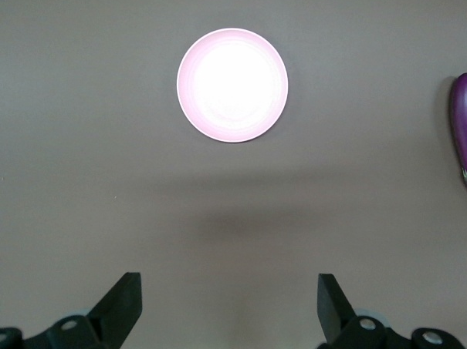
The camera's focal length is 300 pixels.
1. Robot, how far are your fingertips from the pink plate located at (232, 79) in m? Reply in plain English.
About 0.439 meters straight-line.
